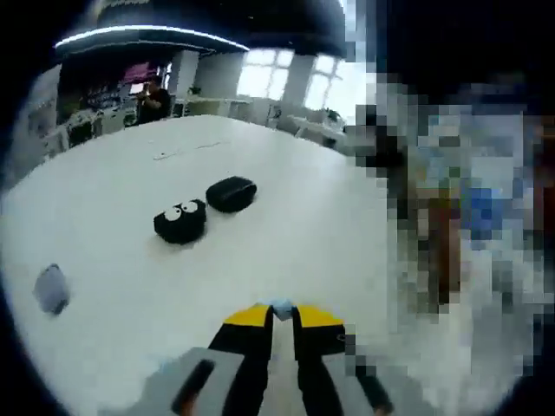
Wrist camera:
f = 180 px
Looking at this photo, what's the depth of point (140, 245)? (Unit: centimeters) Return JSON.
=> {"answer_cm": 17.4}
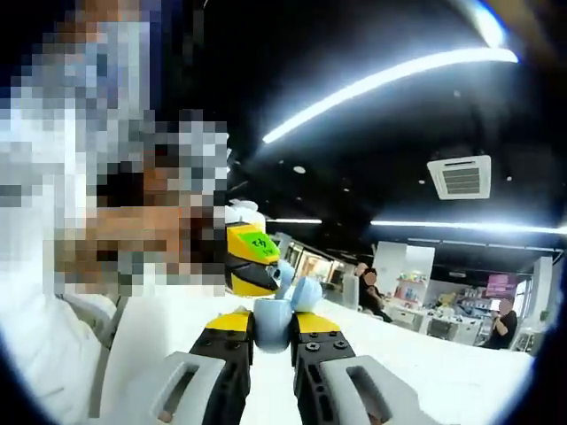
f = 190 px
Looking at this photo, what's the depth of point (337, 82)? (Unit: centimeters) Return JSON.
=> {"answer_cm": 149.6}
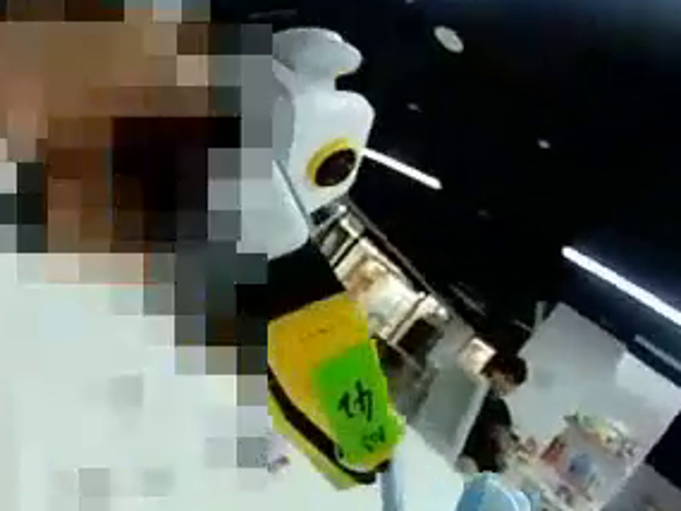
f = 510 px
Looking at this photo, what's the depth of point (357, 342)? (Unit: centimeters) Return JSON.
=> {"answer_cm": 13.5}
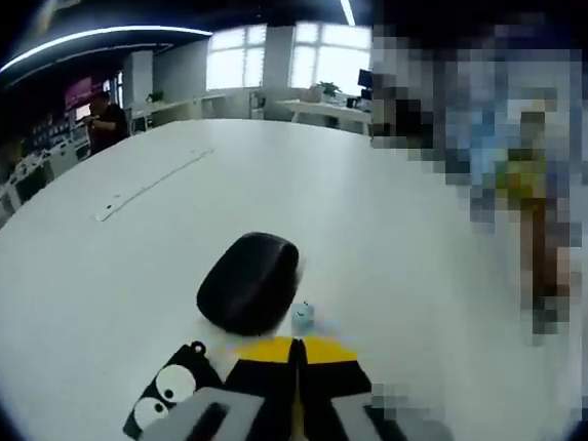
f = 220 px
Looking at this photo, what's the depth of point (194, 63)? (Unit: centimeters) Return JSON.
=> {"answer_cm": 405.8}
